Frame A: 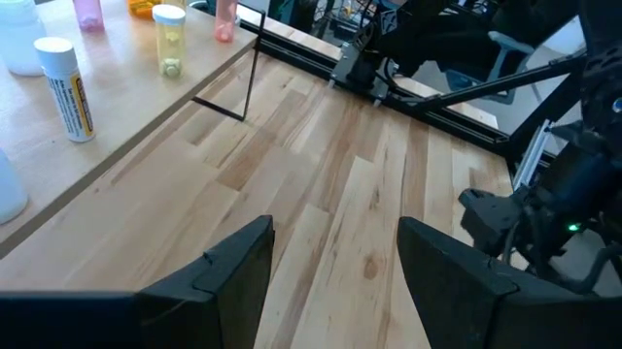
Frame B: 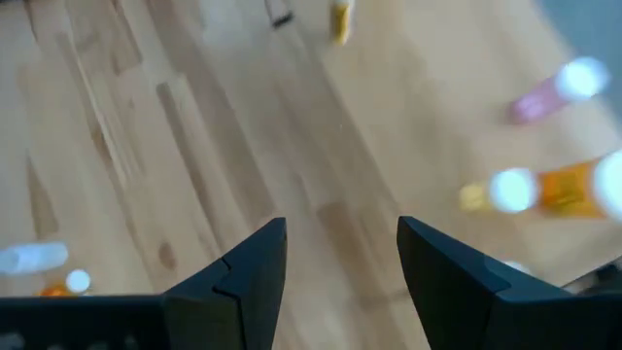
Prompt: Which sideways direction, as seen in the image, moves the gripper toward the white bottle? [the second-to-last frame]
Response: left

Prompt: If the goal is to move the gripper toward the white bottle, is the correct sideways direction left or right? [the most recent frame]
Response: left

